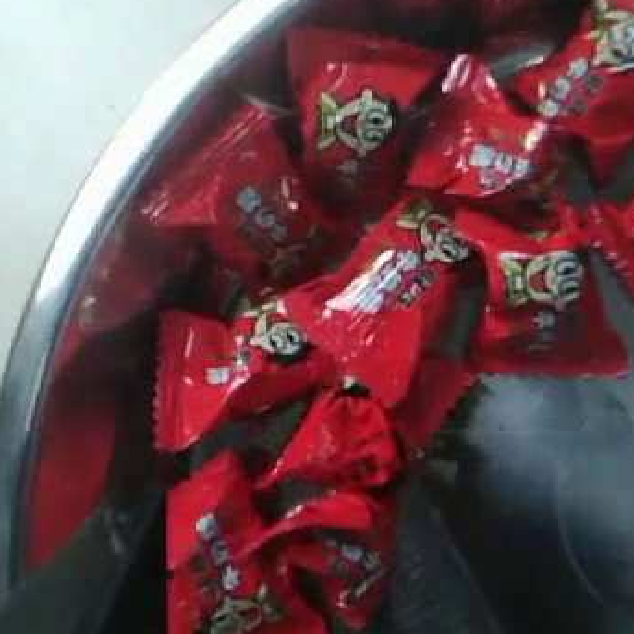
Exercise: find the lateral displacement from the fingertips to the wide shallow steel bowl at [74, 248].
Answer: left: 3.8 centimeters
